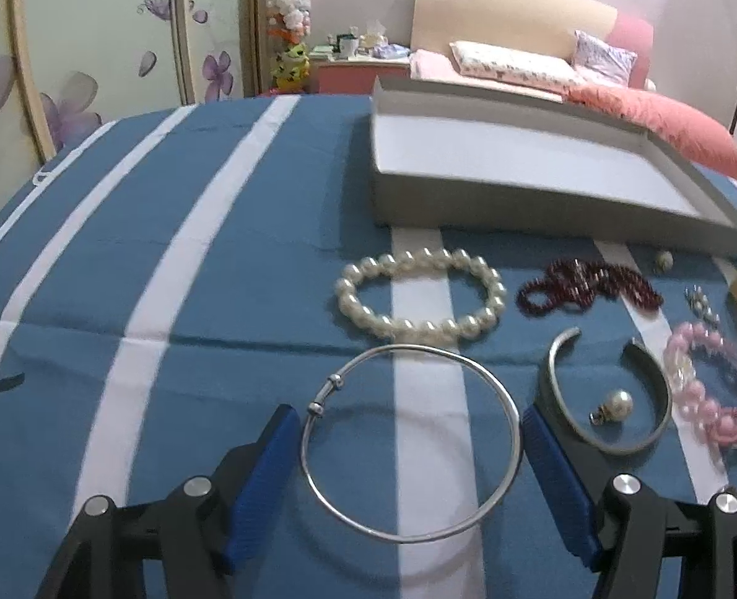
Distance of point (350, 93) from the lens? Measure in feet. About 6 ft.
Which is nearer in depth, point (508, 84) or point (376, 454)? It's point (376, 454).
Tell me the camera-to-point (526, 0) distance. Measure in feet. Its depth is about 5 ft.
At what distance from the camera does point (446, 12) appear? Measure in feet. About 5 ft from the camera.
